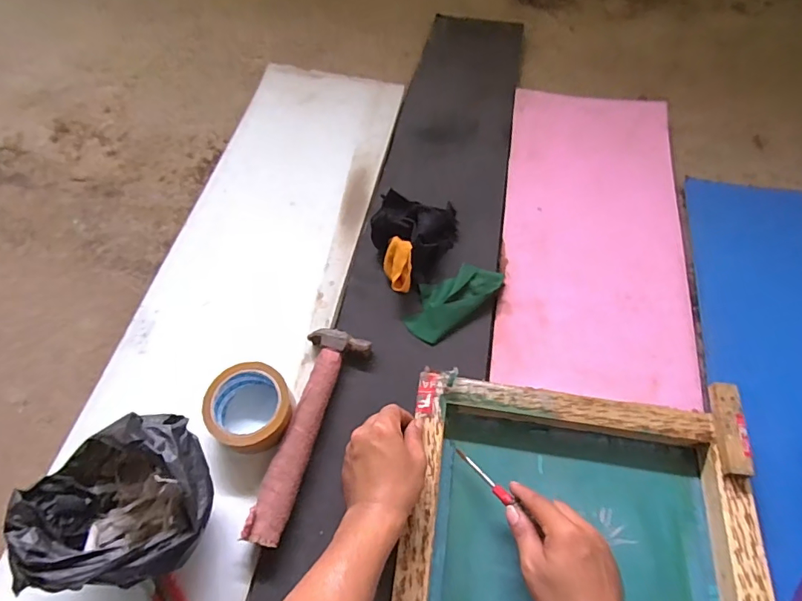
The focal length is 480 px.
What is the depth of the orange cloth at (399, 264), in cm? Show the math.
Endpoints: (397, 236), (397, 292)
Real span: about 8.0 cm
Apparent span = 292 - 236 = 56 px
Distance = focal length * real span / apparent span = 480 * 8.0 / 56 = 68.6 cm
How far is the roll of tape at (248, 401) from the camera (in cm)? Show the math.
Endpoints: (201, 407), (294, 407)
Real span: about 11.4 cm
Apparent span = 294 - 201 = 93 px
Distance = focal length * real span / apparent span = 480 * 11.4 / 93 = 58.8 cm
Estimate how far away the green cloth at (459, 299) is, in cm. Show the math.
Endpoints: (416, 337), (500, 272)
Real span: about 15.1 cm
Apparent span = sqrt((500 - 416)^2 + (337 - 272)^2) = 106 px
Distance = focal length * real span / apparent span = 480 * 15.1 / 106 = 68.4 cm
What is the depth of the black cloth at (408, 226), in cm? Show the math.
Endpoints: (370, 231), (458, 231)
Real span: about 13.3 cm
Apparent span = 458 - 370 = 88 px
Distance = focal length * real span / apparent span = 480 * 13.3 / 88 = 72.5 cm
